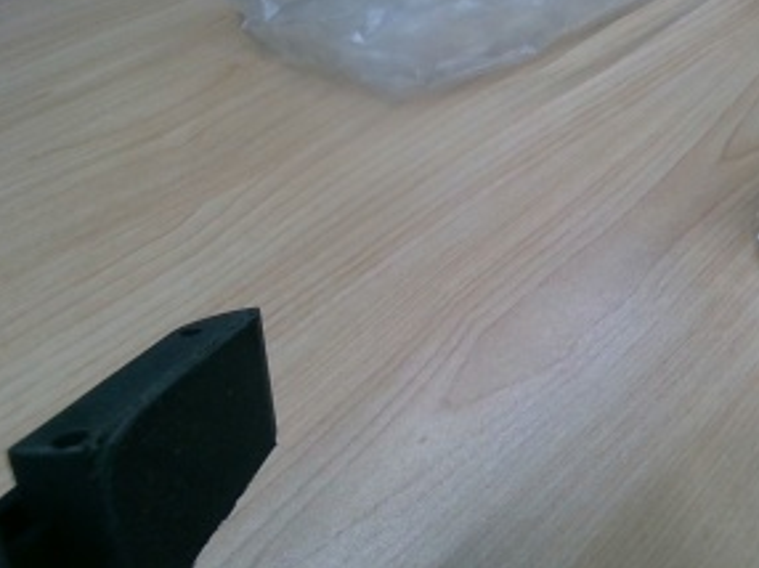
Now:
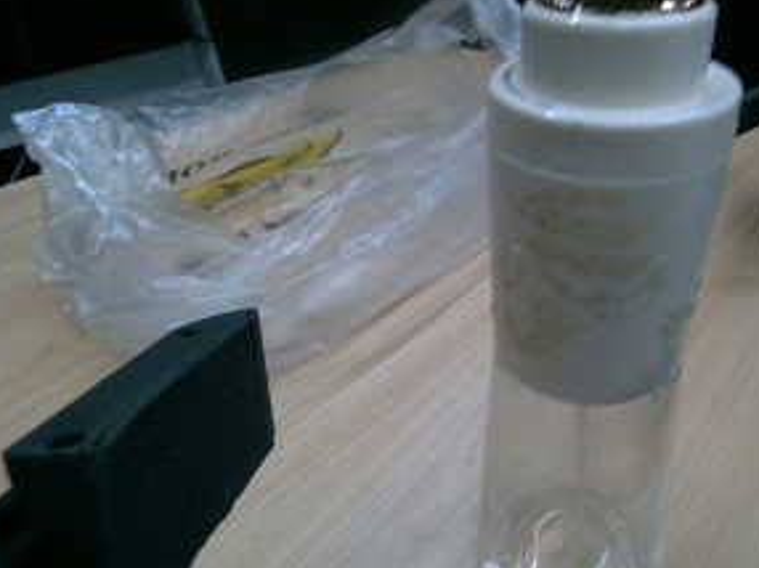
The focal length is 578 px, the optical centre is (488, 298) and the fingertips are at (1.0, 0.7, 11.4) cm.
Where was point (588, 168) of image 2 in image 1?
out of view
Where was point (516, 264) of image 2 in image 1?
out of view
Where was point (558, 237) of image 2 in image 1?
out of view
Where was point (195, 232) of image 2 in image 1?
out of view
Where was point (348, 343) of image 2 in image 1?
[557, 56]
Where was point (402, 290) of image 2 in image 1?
[614, 4]
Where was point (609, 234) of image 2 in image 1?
out of view
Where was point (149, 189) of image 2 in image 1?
out of view
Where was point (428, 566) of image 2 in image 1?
[697, 248]
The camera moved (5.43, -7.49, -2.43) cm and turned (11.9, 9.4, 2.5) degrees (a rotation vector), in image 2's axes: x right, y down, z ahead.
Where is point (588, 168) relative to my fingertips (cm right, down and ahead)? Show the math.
In image 1: out of view, so can't triangulate
Depth ≈ 9.0 cm
Right of the camera = (x - centre x) · depth / focal length = (588 - 488) · 9.0 / 578 = 1.6 cm
Down from the camera = (y - centre y) · depth / focal length = (168 - 298) · 9.0 / 578 = -2.0 cm
Offset = (right, down, depth) - fingertips = (1.6, -2.0, 9.0) - (1.0, 0.7, 11.4) = (0.6, -2.7, -2.4) cm
Between the fingers? no
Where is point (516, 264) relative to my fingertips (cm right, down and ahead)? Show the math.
In image 1: out of view, so can't triangulate
Depth ≈ 10.9 cm
Right of the camera = (x - centre x) · depth / focal length = (516 - 488) · 10.9 / 578 = 0.5 cm
Down from the camera = (y - centre y) · depth / focal length = (264 - 298) · 10.9 / 578 = -0.6 cm
Offset = (right, down, depth) - fingertips = (0.5, -0.6, 10.9) - (1.0, 0.7, 11.4) = (-0.5, -1.3, -0.5) cm
Between the fingers? maybe
